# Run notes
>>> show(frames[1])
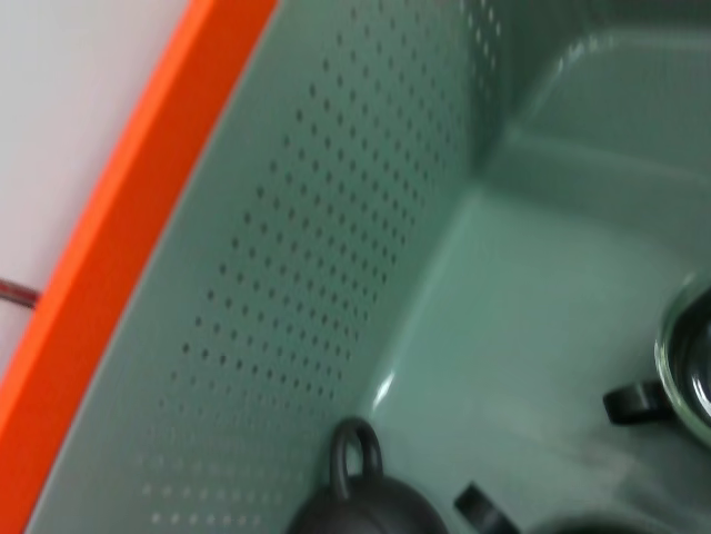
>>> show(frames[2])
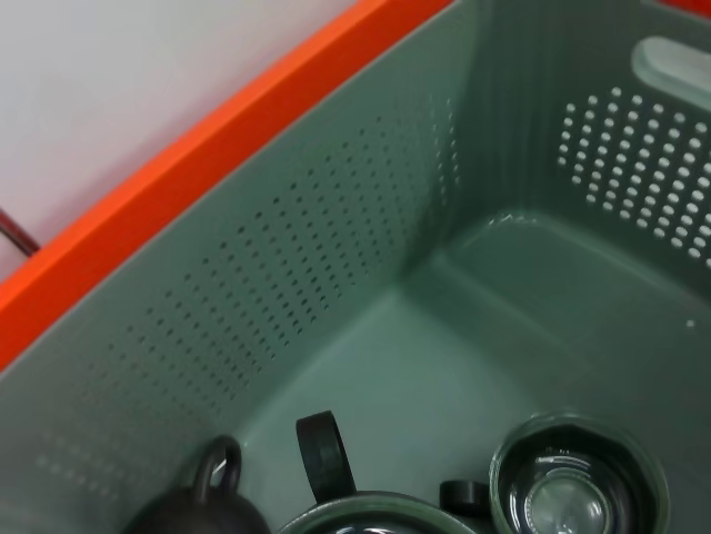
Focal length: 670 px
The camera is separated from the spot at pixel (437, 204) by 387 mm.
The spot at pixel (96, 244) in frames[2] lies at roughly 238 mm from the camera.
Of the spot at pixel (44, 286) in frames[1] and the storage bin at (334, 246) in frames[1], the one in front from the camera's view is the spot at pixel (44, 286) in frames[1].
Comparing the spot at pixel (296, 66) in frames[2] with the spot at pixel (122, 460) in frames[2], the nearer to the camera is the spot at pixel (296, 66) in frames[2].
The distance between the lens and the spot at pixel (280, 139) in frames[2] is 270 mm.
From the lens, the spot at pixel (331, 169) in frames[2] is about 304 mm away.
